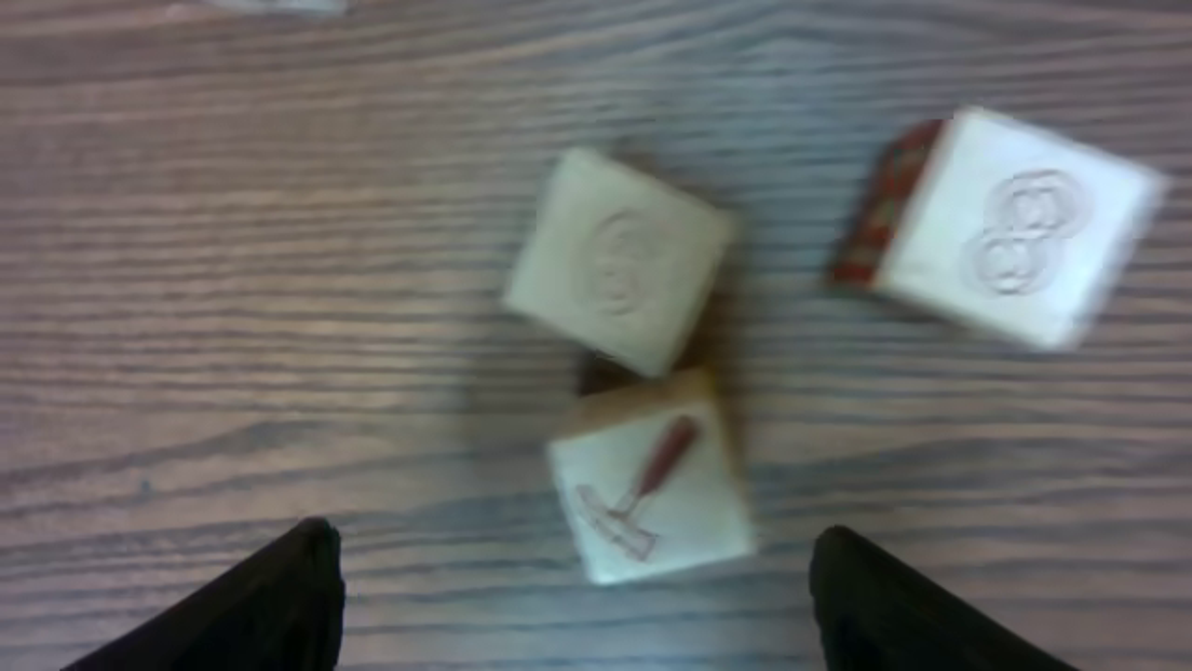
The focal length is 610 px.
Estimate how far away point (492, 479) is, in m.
0.14
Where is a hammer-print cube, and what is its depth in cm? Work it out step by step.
Pixel: (647, 478)
Opposite edges: (563, 503), (732, 458)
Size in the image = sqrt((732 - 563)**2 + (503 - 458)**2) = 175 px
Physical size ~ 3.1 cm
Depth = focal length * physical size / size in the image = 610 * 3.1 / 175 = 10.8 cm
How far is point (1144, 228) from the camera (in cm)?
11.4
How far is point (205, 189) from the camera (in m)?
0.14
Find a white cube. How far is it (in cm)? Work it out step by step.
Pixel: (1029, 211)
Opposite edges: (984, 328), (1056, 134)
Size in the image = sqrt((1056 - 984)**2 + (328 - 134)**2) = 207 px
Physical size ~ 3.0 cm
Depth = focal length * physical size / size in the image = 610 * 3.0 / 207 = 8.8 cm
